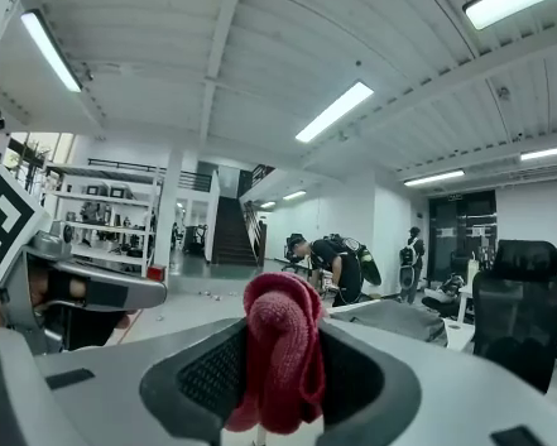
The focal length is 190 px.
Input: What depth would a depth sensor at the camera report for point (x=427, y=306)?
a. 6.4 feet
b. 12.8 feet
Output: a. 6.4 feet
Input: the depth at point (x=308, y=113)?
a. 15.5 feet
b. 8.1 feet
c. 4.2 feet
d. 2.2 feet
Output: b. 8.1 feet
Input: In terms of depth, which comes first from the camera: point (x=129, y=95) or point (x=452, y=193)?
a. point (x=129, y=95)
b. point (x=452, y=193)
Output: a. point (x=129, y=95)
